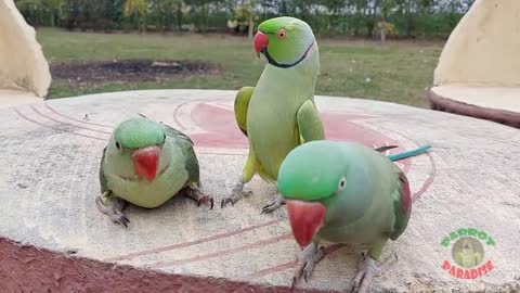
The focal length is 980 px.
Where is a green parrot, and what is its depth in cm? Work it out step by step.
Position in the image: (277, 101)
Opposite edges: (262, 212), (297, 18)
Span in the image = sqrt((297 - 262)^2 + (212 - 18)^2) = 197 px
Actual span: about 21.0 cm
Depth = focal length * actual span / span in the image = 980 * 21.0 / 197 = 104.5 cm
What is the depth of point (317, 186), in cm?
82.5
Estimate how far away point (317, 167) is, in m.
0.83
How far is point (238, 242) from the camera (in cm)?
101.7
